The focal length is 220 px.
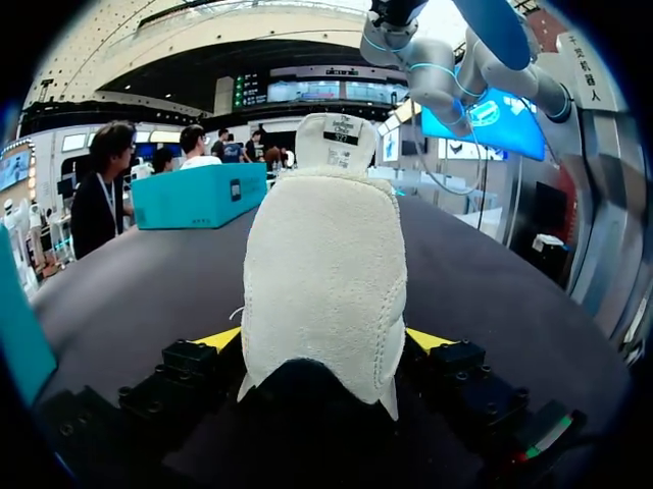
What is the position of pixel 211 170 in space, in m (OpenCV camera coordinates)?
(-0.231, -0.161, 0.378)

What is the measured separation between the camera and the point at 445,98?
31.6 centimetres

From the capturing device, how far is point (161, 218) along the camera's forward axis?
1.376 ft

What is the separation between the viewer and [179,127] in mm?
5413

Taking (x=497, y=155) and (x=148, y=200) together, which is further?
(x=497, y=155)

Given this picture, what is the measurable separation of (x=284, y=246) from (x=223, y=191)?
0.447m

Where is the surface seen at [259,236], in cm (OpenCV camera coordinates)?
(-2.1, -0.4, 6.9)

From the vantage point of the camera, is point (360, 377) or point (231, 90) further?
point (231, 90)

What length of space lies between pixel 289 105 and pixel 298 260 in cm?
779.5

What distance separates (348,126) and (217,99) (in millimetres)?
8484

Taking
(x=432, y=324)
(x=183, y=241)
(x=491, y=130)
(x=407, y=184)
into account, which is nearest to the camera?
(x=432, y=324)

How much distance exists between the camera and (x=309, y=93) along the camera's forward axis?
5670 mm

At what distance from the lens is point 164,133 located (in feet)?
16.213

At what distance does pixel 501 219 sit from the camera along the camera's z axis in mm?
1424

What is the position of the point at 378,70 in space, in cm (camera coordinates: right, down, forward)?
(171.3, -573.6, 499.4)

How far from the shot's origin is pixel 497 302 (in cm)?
18.9

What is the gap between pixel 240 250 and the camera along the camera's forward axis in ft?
1.053

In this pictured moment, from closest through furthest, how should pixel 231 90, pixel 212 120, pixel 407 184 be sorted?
pixel 407 184 → pixel 231 90 → pixel 212 120

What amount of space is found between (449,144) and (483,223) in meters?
3.018

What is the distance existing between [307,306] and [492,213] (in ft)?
7.703

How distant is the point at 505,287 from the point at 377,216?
282mm

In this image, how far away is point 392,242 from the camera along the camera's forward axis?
67 millimetres

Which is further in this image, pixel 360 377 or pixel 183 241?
pixel 183 241
